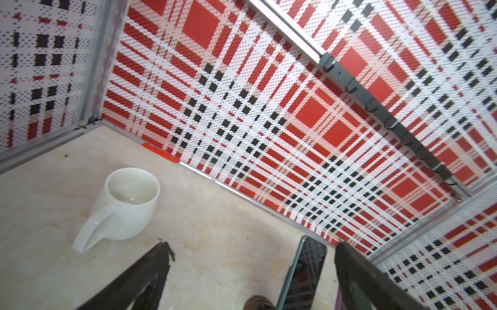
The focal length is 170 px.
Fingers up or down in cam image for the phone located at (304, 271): down
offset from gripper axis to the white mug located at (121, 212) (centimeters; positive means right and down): -20, 11
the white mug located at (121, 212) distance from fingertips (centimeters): 26
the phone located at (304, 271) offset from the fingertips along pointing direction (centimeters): 13
